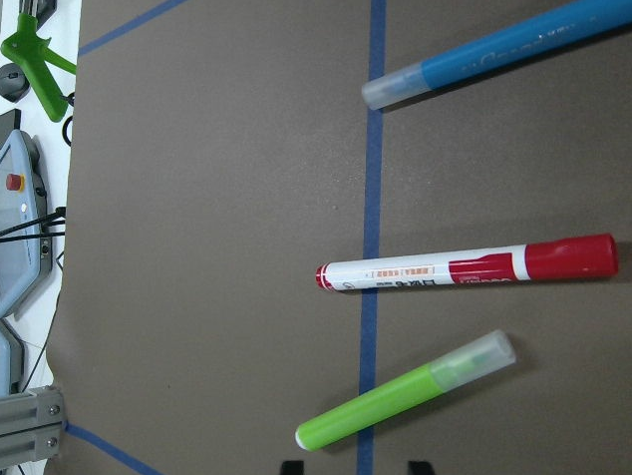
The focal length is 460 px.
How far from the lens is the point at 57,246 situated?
0.774m

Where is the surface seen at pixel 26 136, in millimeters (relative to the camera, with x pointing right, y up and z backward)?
(-541, 189, -855)

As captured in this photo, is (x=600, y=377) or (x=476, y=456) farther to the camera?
(x=476, y=456)

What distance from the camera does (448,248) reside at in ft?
0.741

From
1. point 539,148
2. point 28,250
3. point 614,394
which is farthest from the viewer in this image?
point 28,250

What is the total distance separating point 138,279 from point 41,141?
609mm

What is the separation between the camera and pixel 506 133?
0.211 m

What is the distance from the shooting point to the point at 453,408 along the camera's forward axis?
21.9cm

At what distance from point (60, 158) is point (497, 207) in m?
0.792

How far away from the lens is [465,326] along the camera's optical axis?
218mm

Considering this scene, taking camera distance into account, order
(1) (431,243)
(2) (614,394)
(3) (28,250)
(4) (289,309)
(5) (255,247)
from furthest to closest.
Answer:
1. (3) (28,250)
2. (5) (255,247)
3. (4) (289,309)
4. (1) (431,243)
5. (2) (614,394)

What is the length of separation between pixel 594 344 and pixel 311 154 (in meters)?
0.181

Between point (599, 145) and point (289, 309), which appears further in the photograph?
point (289, 309)

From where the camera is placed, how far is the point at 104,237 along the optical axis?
45.1cm

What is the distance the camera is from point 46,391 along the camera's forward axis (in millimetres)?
476

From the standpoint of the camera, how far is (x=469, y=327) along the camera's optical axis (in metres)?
0.217

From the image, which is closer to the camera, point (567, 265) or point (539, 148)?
point (567, 265)

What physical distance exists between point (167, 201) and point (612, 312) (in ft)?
1.052

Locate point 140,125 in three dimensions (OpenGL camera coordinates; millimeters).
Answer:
(-162, 103, -422)

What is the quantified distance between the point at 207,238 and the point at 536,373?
238 mm

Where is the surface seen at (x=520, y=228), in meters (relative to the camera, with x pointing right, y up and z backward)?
(0.091, 0.004, -0.205)

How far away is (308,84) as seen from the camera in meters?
0.292

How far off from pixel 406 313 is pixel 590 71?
13.7 cm
